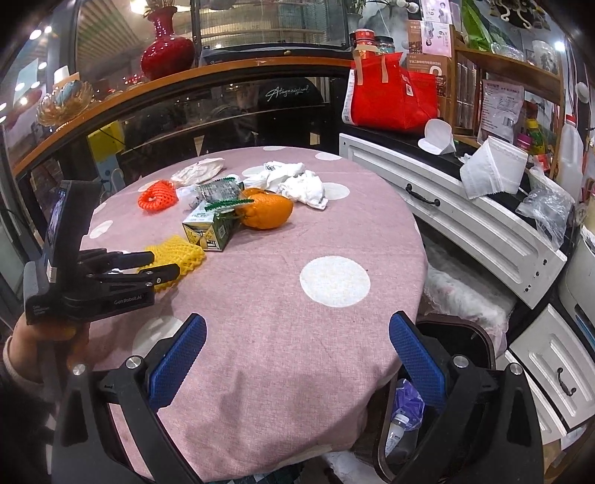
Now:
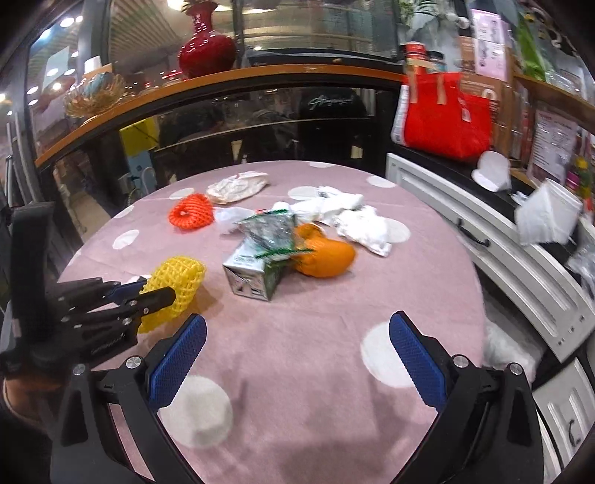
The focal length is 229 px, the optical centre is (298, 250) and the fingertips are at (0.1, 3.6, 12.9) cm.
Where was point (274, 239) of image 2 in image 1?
[221, 197]
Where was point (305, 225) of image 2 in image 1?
[250, 188]
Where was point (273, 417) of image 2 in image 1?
[227, 341]
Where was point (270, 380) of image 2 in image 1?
[221, 309]
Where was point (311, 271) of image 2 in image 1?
[255, 222]
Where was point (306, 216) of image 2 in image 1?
[254, 184]
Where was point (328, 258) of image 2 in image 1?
[267, 208]
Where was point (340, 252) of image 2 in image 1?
[277, 203]
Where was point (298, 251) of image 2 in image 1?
[240, 202]
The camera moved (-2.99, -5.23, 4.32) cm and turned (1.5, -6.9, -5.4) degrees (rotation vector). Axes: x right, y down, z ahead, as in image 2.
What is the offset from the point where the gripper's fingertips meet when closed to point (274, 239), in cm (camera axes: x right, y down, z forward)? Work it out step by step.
In image 1: (221, 197)
Lens distortion: too large to triangulate
Estimated depth ~ 22.0 cm
Right of the camera = (x - centre x) * depth / focal length = (274 - 298) * 22.0 / 229 = -2.3 cm
Down from the camera = (y - centre y) * depth / focal length = (239 - 250) * 22.0 / 229 = -1.1 cm
Offset = (right, down, depth) - fingertips = (-2.3, -1.1, 22.0) - (0.1, 3.6, 12.9) = (-2.4, -4.7, 9.1) cm
Between the fingers? no
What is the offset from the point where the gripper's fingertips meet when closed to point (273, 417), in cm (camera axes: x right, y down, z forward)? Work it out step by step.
In image 1: (227, 341)
Lens distortion: too large to triangulate
Estimated depth ~ 14.1 cm
Right of the camera ~ -1.9 cm
Down from the camera ~ 12.9 cm
Offset = (right, down, depth) - fingertips = (-1.9, 12.9, 14.1) - (0.1, 3.6, 12.9) = (-2.0, 9.3, 1.2) cm
Between the fingers? no
